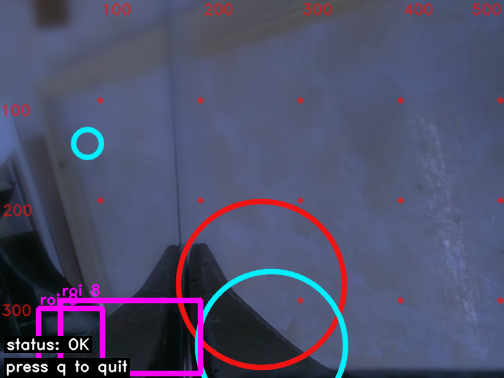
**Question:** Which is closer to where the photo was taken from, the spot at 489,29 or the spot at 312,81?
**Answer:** The spot at 489,29.

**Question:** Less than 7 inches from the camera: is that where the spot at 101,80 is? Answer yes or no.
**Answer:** No.

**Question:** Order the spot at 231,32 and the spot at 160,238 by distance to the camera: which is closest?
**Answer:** The spot at 231,32.

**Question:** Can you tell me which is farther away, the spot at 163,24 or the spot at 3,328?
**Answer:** The spot at 3,328.

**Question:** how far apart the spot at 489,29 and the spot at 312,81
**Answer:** Roughly 2.9 inches.

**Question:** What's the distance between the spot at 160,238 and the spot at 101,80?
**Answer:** Roughly 4.7 inches.

